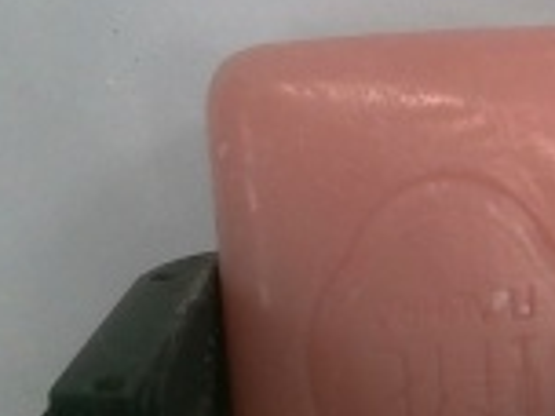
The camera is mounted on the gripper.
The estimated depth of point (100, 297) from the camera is 5 in.
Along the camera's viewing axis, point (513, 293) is 3 in out.
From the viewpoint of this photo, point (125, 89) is 5 in away.
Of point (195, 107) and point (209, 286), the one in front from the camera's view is point (209, 286).
